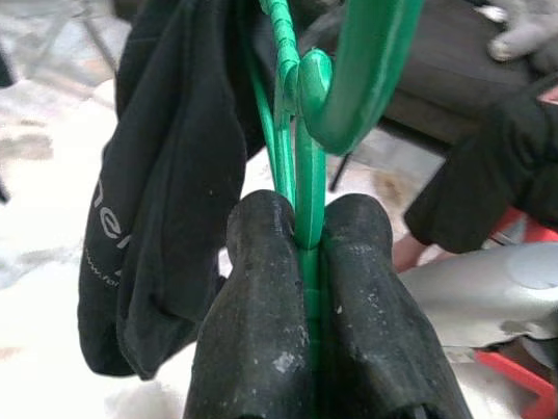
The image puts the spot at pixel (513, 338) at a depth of 370 millimeters.
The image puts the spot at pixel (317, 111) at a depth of 73 millimeters.
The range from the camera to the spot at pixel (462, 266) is 394 millimeters.
